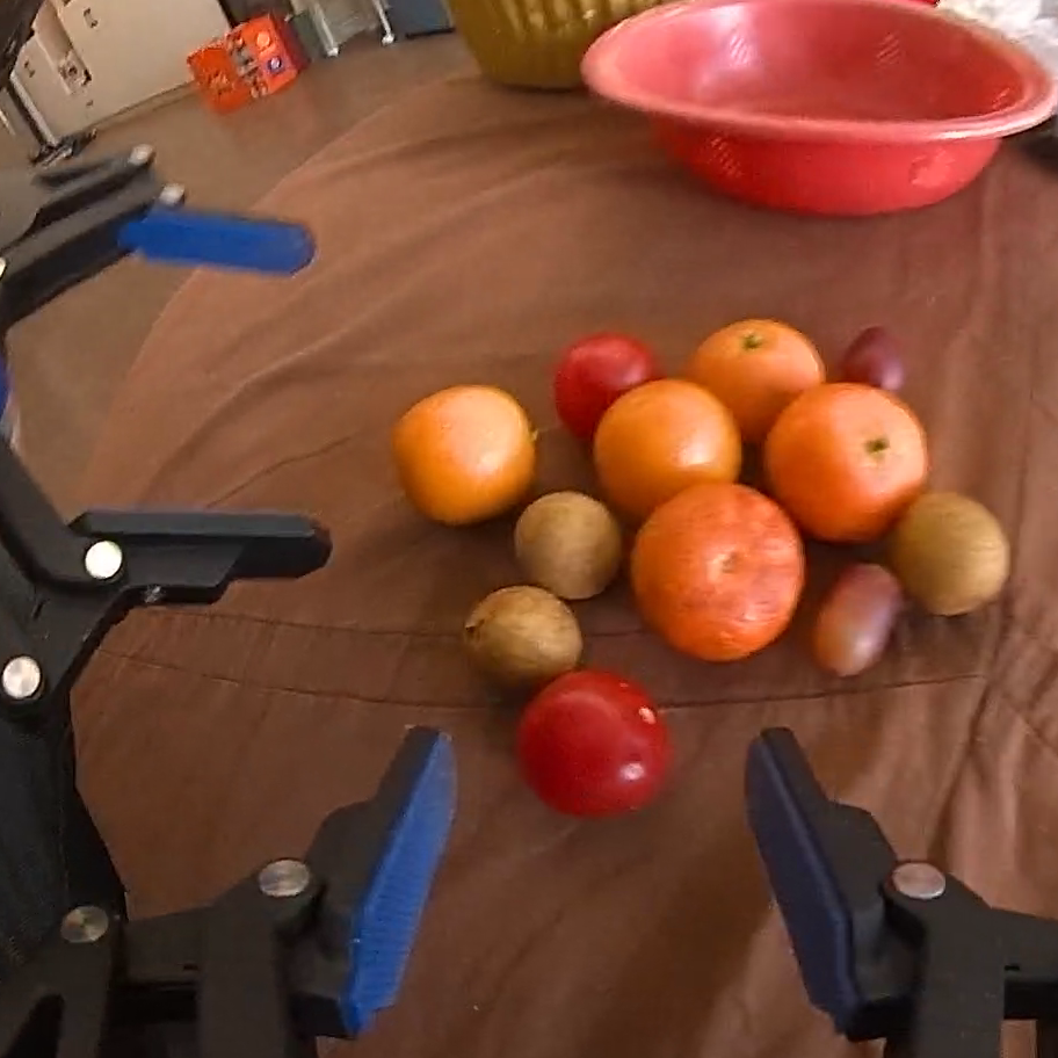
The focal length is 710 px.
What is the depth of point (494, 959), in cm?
13.8
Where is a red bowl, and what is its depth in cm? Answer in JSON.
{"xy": [809, 101], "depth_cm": 28.9}
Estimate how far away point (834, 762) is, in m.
0.145
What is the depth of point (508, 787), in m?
0.158
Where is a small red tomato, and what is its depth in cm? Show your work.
Location: (589, 740)
Opposite edges: (517, 743), (667, 743)
Size in pixels = 667 - 517 = 150 px
Physical size ~ 3.0 cm
Distance from the camera = focal length * physical size / size in pixels = 710 * 3.0 / 150 = 14.2 cm
